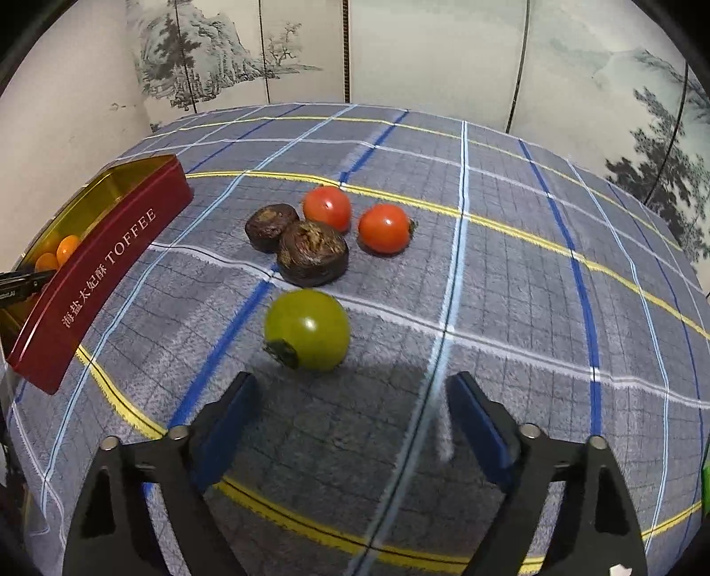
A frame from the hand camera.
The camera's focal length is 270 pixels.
Operator: Pick the nearer of point 440,433 and point 274,216.
Robot: point 440,433
Operator: is point 350,191 closer than 50 centimetres to the camera
Robot: yes
Operator: If you measured from the camera, would point 512,383 or point 486,469 be closer?
Robot: point 486,469
Operator: depth of point 498,149
Answer in cm. Number only.
Robot: 30.2
Operator: What distance is point 516,353 from the camera at? Answer in cm. Number only.
Robot: 12.4
